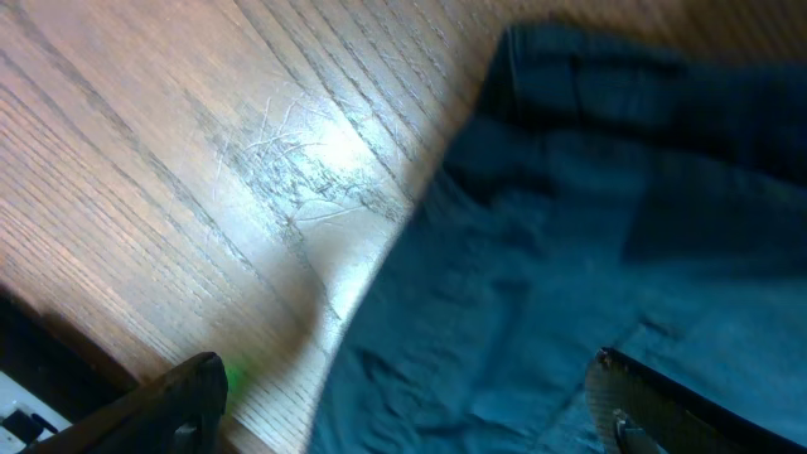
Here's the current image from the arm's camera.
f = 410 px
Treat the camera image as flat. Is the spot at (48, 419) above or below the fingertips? below
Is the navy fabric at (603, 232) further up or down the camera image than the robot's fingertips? up
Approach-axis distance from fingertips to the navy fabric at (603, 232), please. about 6.5 cm
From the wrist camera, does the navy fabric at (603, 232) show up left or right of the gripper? right
